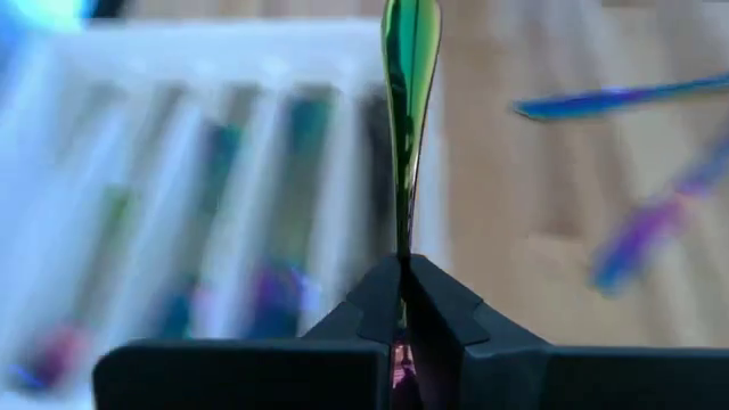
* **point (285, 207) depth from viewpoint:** 24.5cm
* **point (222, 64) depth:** 29.7cm
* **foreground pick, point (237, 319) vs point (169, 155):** Point (237, 319)
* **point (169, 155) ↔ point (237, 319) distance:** 13.5cm
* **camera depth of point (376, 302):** 7.2cm
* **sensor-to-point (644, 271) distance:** 22.7cm
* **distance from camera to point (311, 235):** 23.6cm
